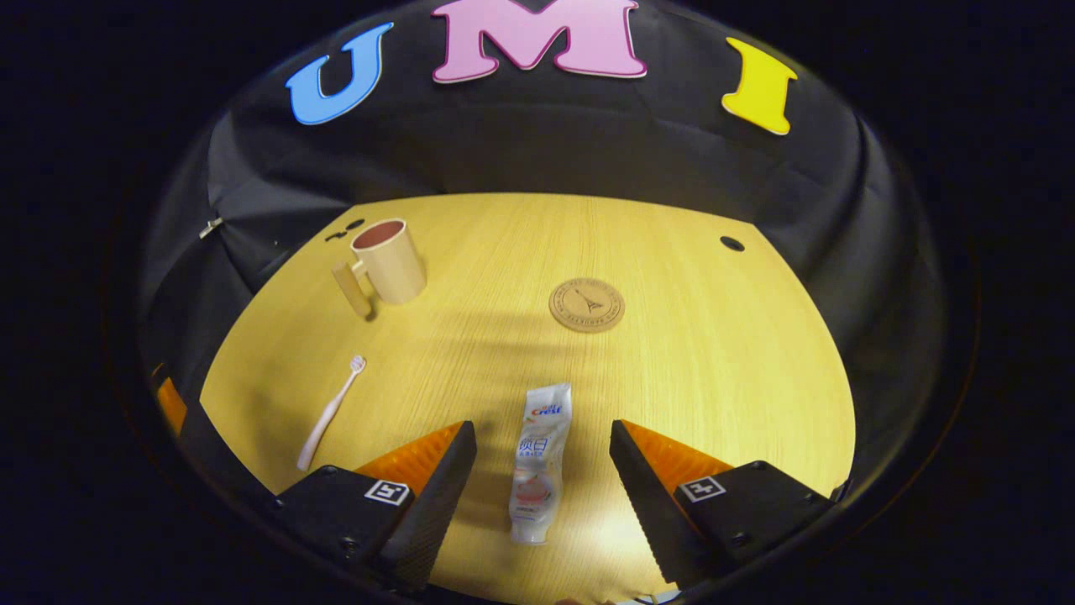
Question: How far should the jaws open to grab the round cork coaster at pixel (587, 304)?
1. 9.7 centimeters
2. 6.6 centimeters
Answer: 1

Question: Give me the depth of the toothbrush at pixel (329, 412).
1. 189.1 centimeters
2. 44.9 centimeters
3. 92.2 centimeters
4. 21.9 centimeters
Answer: 4

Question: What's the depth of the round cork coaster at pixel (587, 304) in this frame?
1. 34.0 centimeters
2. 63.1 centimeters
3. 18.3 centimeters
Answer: 1

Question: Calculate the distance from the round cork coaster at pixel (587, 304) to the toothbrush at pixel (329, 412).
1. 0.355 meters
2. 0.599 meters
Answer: 1

